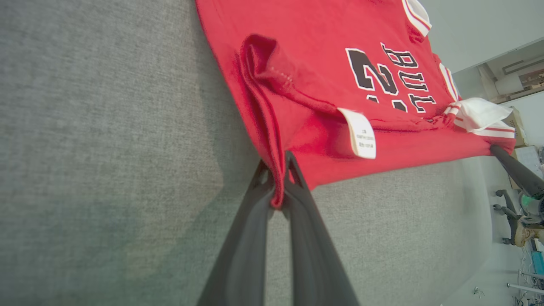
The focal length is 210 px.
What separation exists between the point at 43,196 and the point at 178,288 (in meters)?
0.066

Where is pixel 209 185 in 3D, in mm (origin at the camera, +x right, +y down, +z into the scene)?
(-33, 20, 106)

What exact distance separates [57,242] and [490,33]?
4.250 feet

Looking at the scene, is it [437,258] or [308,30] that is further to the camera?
[437,258]

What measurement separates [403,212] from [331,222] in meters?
0.105

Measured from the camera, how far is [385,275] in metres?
0.178

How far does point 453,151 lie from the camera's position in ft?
0.794

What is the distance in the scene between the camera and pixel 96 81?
88 mm

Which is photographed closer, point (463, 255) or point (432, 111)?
point (432, 111)

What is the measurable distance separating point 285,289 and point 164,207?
0.280 feet

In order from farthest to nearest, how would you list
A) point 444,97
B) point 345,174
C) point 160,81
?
point 444,97, point 345,174, point 160,81

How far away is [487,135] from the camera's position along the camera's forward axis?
286 millimetres

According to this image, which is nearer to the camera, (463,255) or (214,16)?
(214,16)

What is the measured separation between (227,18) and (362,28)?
17.7cm

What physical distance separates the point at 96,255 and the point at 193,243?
0.124 feet

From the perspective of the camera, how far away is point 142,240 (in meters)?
0.087

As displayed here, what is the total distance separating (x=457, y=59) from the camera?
0.947m

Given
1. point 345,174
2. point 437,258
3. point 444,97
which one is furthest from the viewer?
point 444,97

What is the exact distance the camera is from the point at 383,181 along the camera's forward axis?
0.628ft

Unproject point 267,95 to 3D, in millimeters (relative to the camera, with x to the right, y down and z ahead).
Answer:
(-2, -26, 107)

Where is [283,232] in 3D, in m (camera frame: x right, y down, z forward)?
(0.006, 0.052, 0.125)

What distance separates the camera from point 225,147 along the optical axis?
11.4cm

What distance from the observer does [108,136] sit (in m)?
0.087
